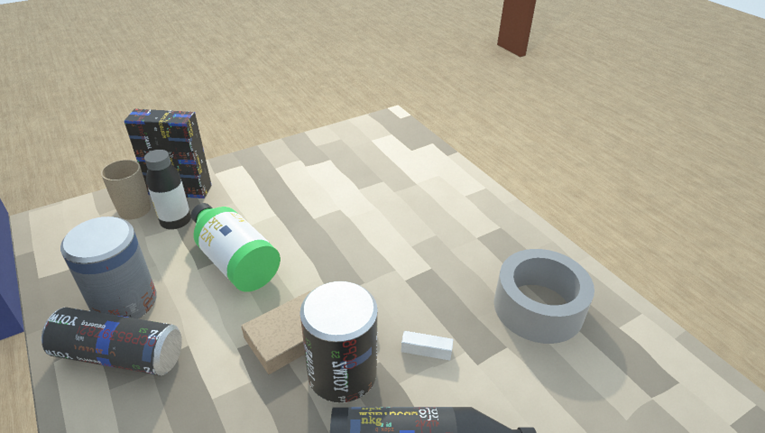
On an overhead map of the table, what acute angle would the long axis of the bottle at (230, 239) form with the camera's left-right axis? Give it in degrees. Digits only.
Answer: 48
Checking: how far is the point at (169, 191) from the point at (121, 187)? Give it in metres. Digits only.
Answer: 0.07
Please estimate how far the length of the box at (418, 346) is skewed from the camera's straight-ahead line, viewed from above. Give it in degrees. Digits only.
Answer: 79
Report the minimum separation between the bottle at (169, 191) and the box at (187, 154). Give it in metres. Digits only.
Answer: 0.03
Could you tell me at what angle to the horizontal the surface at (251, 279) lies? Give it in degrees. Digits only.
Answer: 90
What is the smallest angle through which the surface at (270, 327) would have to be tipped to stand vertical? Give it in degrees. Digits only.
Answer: 90
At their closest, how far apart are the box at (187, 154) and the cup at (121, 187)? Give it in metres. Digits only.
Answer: 0.01
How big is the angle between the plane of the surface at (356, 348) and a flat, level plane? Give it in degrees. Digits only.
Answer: 90
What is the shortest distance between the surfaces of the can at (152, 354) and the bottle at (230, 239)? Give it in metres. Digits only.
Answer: 0.08
